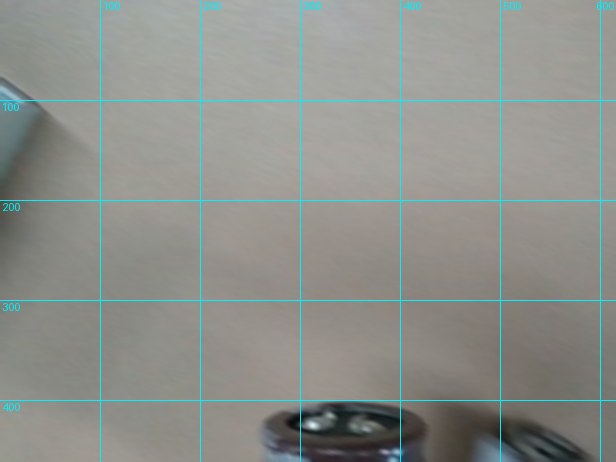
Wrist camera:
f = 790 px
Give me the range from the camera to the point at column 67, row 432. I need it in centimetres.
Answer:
Along the camera's viewing axis, the point at column 67, row 432 is 23.8 centimetres out.
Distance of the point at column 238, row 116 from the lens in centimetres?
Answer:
The distance from the camera to the point at column 238, row 116 is 21.9 centimetres.
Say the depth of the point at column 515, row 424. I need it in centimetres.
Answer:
Seen from the camera, the point at column 515, row 424 lies at a depth of 21.7 centimetres.
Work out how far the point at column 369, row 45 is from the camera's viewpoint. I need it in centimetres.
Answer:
Seen from the camera, the point at column 369, row 45 lies at a depth of 21.2 centimetres.
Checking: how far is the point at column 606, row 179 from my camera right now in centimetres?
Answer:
Seen from the camera, the point at column 606, row 179 lies at a depth of 20.6 centimetres.
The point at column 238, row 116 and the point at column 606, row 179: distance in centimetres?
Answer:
A string stretched from the point at column 238, row 116 to the point at column 606, row 179 would measure 10.0 centimetres.
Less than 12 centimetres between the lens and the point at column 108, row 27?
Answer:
No
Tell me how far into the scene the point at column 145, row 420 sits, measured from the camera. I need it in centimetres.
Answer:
The distance between the lens and the point at column 145, row 420 is 23.4 centimetres.
